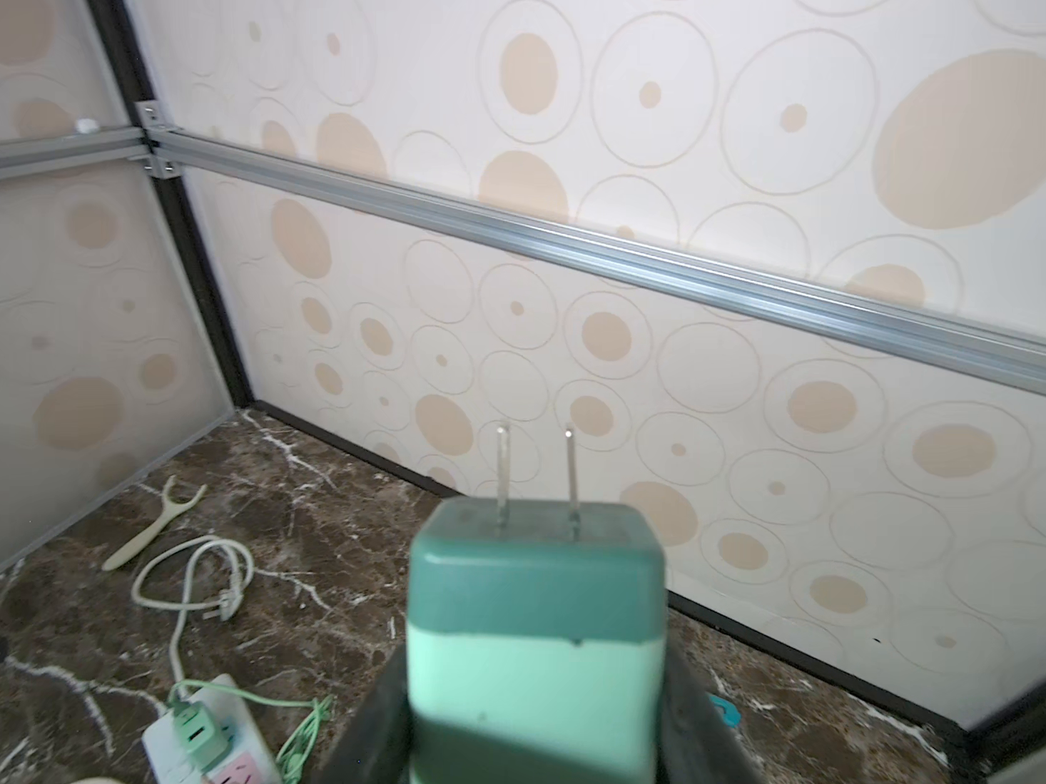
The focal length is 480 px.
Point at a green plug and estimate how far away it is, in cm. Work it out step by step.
Position in the image: (535, 633)
Opposite edges: (407, 659), (663, 659)
Size in pixels = 663 - 407 = 256 px
Physical size ≈ 4.0 cm
Depth = focal length * physical size / size in pixels = 480 * 4.0 / 256 = 7.5 cm
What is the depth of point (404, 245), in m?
0.594
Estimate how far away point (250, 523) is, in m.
0.689
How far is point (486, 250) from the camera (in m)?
0.547
